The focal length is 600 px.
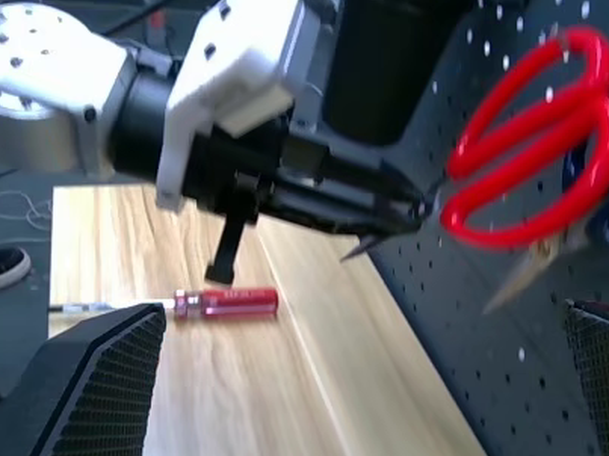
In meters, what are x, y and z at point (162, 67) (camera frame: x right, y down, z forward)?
(-0.059, -0.067, 0.253)

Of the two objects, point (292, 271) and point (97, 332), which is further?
point (292, 271)

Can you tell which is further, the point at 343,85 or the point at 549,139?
the point at 343,85

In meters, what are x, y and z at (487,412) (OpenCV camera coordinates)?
(0.125, 0.127, 0.399)

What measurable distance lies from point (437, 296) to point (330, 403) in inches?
4.70

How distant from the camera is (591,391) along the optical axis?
9.6 cm

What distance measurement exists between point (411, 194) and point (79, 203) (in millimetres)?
405

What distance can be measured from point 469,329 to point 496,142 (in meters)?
0.210

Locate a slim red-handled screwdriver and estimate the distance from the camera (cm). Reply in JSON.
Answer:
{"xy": [224, 302], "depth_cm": 47.2}

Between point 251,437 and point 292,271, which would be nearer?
point 251,437

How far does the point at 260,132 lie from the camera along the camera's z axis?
0.239 meters

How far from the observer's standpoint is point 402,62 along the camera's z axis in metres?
0.342

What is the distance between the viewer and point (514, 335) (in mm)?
369

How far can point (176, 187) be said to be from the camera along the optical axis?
24.0 cm

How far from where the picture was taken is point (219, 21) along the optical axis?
0.213 m

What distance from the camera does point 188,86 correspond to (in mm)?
210

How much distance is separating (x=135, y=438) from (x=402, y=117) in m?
0.318

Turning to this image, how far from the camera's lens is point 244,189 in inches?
9.83
